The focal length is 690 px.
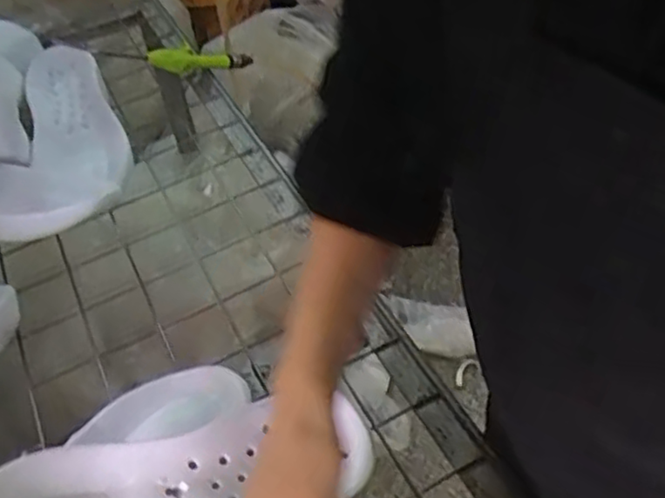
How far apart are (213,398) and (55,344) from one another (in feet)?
0.663

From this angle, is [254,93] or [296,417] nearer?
[296,417]

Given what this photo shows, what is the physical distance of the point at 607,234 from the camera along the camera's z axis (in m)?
0.249

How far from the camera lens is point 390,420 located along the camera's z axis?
1.924ft

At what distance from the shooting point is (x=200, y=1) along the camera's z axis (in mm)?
1763

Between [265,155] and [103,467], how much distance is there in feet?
1.456

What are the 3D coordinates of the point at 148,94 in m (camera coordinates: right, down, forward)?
(-0.332, -0.279, 1.239)

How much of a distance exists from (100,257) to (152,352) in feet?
0.786

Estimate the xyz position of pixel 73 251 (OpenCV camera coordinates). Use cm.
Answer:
(-29.6, 0.2, 78.4)

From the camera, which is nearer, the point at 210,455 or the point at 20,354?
the point at 210,455

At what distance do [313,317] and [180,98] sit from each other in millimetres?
850

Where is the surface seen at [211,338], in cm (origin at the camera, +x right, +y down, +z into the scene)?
(-17.4, 12.8, 98.4)

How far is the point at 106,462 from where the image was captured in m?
0.489

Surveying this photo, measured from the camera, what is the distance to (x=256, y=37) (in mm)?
1405

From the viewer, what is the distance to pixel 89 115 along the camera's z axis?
0.858m

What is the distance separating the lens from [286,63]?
1438mm

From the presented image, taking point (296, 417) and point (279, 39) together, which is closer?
point (296, 417)

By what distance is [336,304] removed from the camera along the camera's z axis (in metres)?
0.415

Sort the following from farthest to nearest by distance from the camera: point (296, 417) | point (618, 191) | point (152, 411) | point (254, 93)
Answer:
point (254, 93) → point (152, 411) → point (296, 417) → point (618, 191)

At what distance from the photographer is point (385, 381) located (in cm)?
60.8

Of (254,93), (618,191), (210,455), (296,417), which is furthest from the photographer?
(254,93)

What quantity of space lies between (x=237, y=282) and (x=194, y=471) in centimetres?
41.9

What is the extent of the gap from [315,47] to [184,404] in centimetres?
101.4
